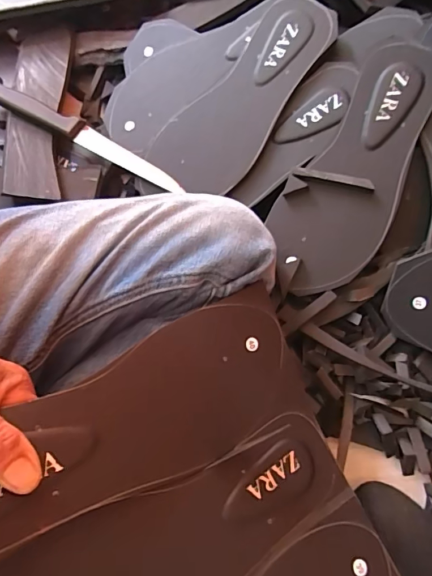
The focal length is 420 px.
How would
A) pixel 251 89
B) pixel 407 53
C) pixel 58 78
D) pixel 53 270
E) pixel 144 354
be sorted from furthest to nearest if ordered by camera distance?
pixel 58 78 → pixel 251 89 → pixel 407 53 → pixel 53 270 → pixel 144 354

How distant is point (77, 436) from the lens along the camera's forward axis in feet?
0.823

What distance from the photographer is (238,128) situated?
423 mm

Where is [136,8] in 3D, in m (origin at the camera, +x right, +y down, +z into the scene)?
(-0.102, -0.358, 0.534)

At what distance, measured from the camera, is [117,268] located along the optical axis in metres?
0.314

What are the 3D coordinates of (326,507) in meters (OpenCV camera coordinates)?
(0.081, 0.161, 0.314)

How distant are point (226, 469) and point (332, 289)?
0.184 metres

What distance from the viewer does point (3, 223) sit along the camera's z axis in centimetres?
34.0

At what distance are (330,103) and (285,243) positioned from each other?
0.472 ft

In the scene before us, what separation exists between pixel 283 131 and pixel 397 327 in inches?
8.56

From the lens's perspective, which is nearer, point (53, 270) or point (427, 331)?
point (53, 270)

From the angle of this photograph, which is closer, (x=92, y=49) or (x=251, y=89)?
(x=251, y=89)

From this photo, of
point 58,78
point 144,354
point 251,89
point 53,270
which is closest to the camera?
point 144,354

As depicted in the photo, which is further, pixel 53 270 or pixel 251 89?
pixel 251 89

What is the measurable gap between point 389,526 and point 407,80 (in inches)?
14.88

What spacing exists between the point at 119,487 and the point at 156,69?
41.7cm

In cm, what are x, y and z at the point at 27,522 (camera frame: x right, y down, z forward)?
(-9.9, 12.3, 22.2)

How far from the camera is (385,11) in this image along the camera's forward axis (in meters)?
0.404

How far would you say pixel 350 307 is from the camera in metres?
0.398

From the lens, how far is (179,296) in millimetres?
319

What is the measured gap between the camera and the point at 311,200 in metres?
0.396

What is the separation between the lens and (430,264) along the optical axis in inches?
14.47

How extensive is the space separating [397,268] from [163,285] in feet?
0.706
